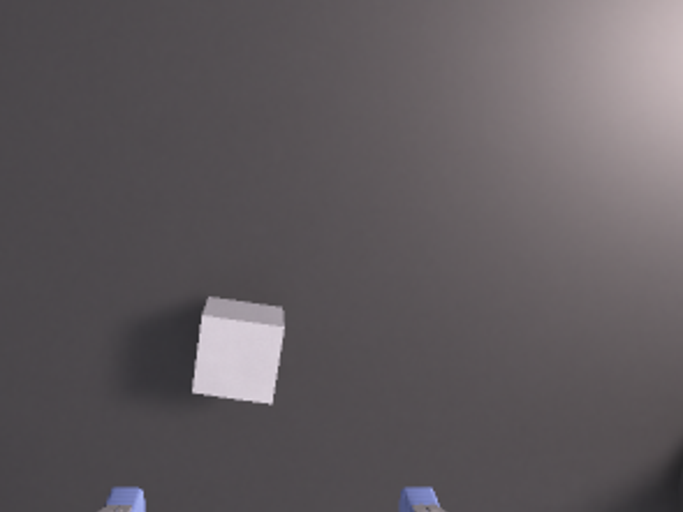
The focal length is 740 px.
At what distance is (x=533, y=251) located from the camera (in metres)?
0.322

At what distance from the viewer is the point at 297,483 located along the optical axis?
330 millimetres

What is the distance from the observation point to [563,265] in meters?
0.324

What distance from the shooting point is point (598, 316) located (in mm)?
330

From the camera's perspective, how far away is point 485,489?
1.115 ft

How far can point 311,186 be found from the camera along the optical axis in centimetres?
30.7
